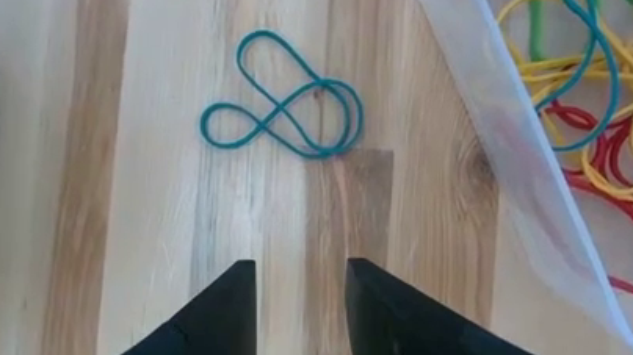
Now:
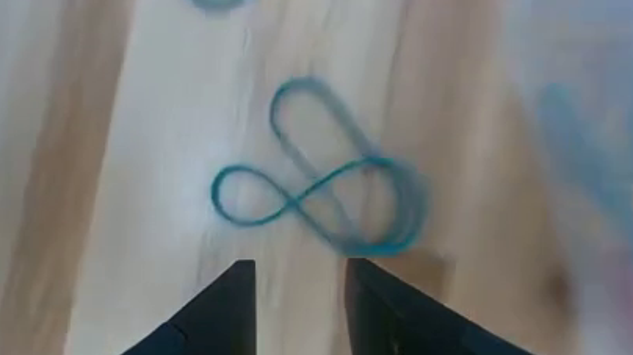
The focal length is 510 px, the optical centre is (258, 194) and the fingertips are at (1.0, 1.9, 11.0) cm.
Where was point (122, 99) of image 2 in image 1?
[128, 68]
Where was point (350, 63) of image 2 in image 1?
[294, 15]
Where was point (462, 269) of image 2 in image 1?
[399, 158]
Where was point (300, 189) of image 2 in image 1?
[266, 114]
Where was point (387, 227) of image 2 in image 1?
[337, 134]
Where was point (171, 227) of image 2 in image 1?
[173, 159]
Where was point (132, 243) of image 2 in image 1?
[145, 176]
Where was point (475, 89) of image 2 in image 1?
[393, 18]
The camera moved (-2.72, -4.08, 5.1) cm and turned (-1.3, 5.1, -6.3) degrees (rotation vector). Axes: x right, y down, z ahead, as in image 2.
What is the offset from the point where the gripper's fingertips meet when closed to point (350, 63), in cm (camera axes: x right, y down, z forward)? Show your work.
Same point in image 1: (294, 15)
Lens distortion: small
Corrected for the turn = (294, 15) rotated by (1.3, -5.1, 6.3) degrees = (269, 5)
Disparity in x = 269 − 350 = -81 px
Pixels from centre = 269 − 258 = 11 px
Depth = (focal length × move right − pixels from centre × move ahead) ÷ disparity = (510 × (-2.72) − 11 × 5.1) ÷ (-81) = (-1387.2 − 56.1) ÷ (-81) = -1443.3 ÷ (-81) = 17.8 cm
Right of the camera = (x − centre x) × depth ÷ focal length = (350 − 258) × 17.8 ÷ 510 = 3.2 cm
Down from the camera = (y − centre y) × depth ÷ focal length = (63 − 194) × 17.8 ÷ 510 = -4.6 cm
From the fingertips = (right, down, depth) − fingertips = (3.2, -4.6, 17.8) − (1.0, 1.9, 11.0) = (2.2, -6.5, 6.8) cm
Between the fingers? no
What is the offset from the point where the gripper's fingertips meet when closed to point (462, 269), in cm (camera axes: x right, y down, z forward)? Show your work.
Same point in image 1: (399, 158)
Lens distortion: small
Corrected for the turn = (399, 158) rotated by (1.3, -5.1, 6.3) degrees = (355, 160)
Disparity in y = 160 − 269 = -109 px
Pixels from centre = 160 − 194 = -34 px
Depth = (focal length × move down − pixels from centre × move ahead) ÷ disparity = (510 × (-4.08) − (-34) × 5.1) ÷ (-109) = (-2080.8 − (-173.4)) ÷ (-109) = -1907.4 ÷ (-109) = 17.5 cm
Right of the camera = (x − centre x) × depth ÷ focal length = (462 − 258) × 17.5 ÷ 510 = 7.0 cm
Down from the camera = (y − centre y) × depth ÷ focal length = (269 − 194) × 17.5 ÷ 510 = 2.6 cm
From the fingertips = (right, down, depth) − fingertips = (7.0, 2.6, 17.5) − (1.0, 1.9, 11.0) = (6.0, 0.7, 6.5) cm
Between the fingers? no
